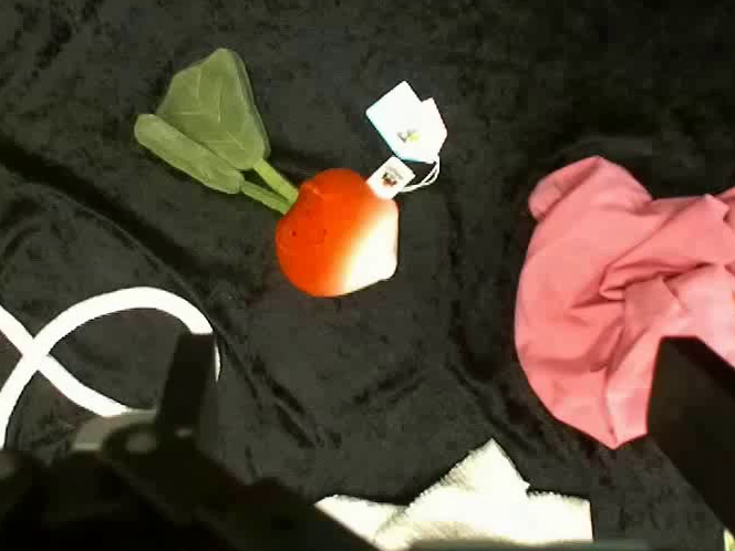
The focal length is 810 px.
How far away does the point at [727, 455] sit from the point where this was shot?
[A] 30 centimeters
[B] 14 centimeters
B
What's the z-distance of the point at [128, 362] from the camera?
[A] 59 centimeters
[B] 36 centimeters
A
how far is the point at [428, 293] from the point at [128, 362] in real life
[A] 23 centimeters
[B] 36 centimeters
A
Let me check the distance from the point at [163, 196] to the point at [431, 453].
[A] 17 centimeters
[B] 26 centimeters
B
